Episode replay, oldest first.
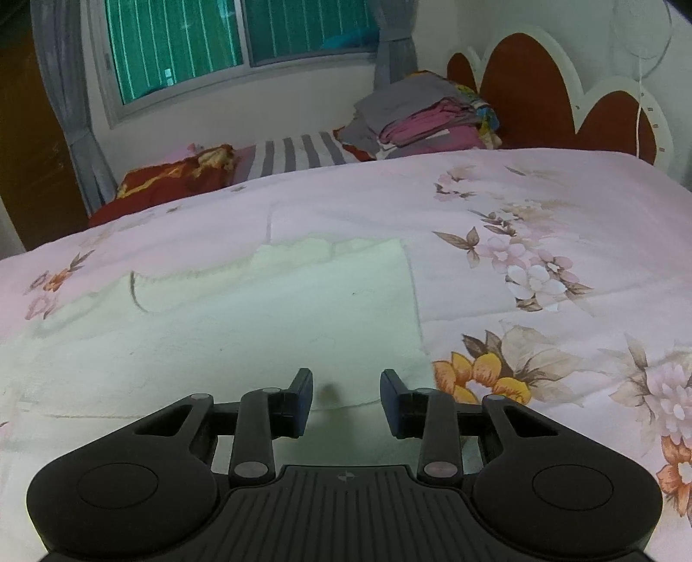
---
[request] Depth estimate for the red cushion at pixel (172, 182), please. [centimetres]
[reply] 108.3 centimeters
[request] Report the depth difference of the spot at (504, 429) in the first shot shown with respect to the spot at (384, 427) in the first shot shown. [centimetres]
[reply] -10.9 centimeters
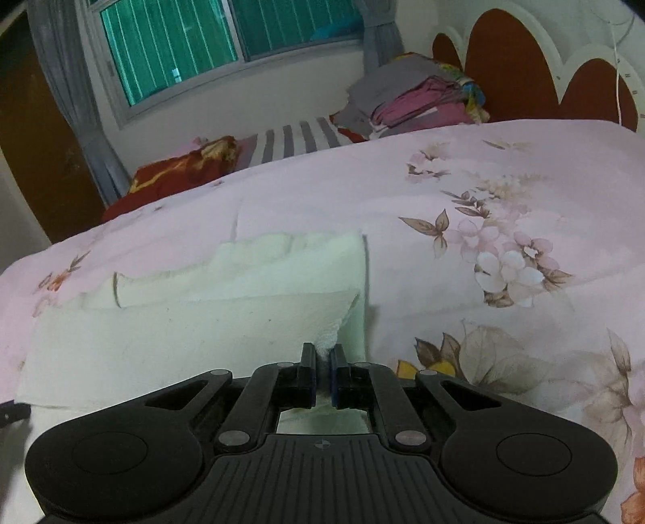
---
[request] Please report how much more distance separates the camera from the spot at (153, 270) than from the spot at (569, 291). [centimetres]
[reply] 12.5 centimeters
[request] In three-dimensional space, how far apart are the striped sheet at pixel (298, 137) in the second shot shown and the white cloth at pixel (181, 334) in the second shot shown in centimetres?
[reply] 143.0 centimeters
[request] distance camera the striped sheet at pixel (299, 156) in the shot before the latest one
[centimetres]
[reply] 140.0 centimeters
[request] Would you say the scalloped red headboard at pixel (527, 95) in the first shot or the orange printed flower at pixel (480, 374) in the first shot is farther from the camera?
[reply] the scalloped red headboard
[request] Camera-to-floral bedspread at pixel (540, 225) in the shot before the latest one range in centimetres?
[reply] 32.1 centimeters
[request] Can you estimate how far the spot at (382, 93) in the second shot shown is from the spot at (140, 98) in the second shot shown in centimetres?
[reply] 151.9 centimeters
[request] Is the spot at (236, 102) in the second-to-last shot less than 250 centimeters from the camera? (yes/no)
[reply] yes
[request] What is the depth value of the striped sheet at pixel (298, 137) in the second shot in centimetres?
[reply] 142.5 centimeters
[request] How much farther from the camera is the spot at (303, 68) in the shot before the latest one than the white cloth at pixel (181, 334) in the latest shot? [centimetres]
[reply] 125.2 centimeters
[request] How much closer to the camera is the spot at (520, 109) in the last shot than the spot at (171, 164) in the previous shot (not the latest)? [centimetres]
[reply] 38.8 centimeters
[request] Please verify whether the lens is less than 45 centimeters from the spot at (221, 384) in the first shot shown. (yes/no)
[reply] yes
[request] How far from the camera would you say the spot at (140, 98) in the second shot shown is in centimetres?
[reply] 142.6 centimeters
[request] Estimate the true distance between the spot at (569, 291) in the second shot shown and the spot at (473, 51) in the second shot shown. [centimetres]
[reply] 147.8 centimeters
